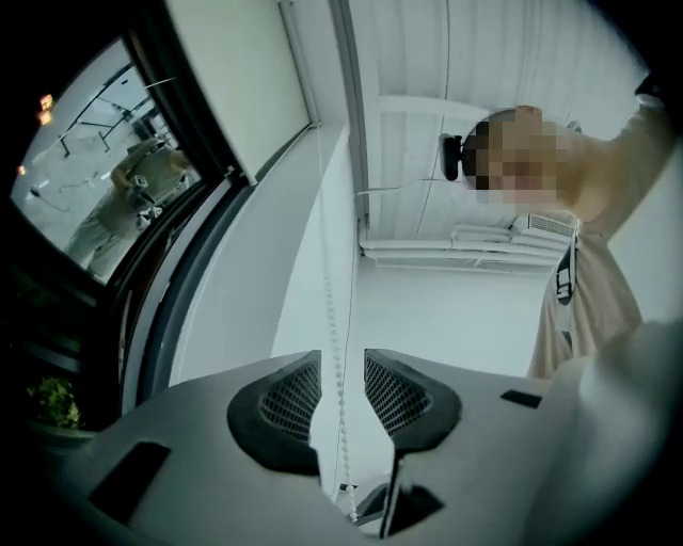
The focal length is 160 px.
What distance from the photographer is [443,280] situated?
1769mm

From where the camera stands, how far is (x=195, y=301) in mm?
273

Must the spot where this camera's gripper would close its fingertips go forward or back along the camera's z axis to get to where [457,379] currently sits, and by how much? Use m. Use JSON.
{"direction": "back", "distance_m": 0.053}

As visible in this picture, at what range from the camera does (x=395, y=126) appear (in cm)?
93.0

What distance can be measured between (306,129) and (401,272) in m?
1.68

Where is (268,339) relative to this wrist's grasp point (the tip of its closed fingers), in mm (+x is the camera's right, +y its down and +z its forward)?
(-116, 44, 105)

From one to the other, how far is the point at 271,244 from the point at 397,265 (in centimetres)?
176.0

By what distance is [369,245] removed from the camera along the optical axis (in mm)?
1619

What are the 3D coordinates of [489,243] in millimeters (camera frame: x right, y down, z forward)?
(1613, -322, 1397)

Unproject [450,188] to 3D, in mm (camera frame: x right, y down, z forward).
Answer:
(1043, -816, 1275)

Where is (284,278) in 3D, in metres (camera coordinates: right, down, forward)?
(-0.098, 0.010, 0.265)

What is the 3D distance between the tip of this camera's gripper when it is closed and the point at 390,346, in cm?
160.2

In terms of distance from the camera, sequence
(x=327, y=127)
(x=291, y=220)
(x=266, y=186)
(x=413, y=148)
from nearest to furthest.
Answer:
1. (x=291, y=220)
2. (x=266, y=186)
3. (x=327, y=127)
4. (x=413, y=148)

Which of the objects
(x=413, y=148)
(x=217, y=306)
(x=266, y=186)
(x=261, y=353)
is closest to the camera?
(x=261, y=353)

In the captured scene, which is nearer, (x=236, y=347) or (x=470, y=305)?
(x=236, y=347)

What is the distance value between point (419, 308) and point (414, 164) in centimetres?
142.5

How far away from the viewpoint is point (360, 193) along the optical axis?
129.4 cm

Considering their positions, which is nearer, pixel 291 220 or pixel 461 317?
pixel 291 220

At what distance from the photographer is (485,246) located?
1.40 meters

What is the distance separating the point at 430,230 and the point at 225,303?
2074 millimetres

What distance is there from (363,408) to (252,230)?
1.60m

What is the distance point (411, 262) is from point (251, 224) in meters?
1.84

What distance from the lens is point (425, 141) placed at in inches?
38.51

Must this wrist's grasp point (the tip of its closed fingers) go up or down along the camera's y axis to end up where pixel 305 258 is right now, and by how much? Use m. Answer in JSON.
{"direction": "up", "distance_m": 0.084}

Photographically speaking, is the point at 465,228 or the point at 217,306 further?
the point at 465,228

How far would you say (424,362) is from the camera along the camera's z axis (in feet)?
0.26

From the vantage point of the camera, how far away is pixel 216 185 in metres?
0.36
